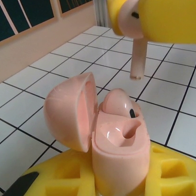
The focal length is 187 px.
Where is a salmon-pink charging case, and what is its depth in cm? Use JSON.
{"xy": [117, 147], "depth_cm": 6.0}
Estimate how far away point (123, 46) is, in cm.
69.6
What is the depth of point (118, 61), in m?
0.61
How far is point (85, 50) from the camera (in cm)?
68.9
